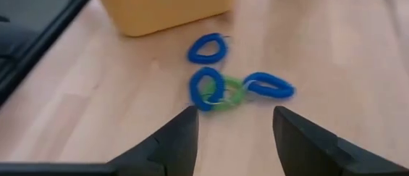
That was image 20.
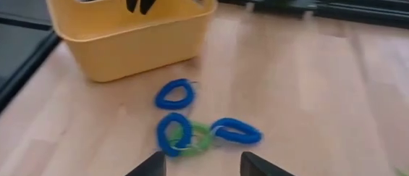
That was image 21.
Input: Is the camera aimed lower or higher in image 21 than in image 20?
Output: higher
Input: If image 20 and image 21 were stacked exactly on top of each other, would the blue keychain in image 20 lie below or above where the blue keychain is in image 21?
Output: above
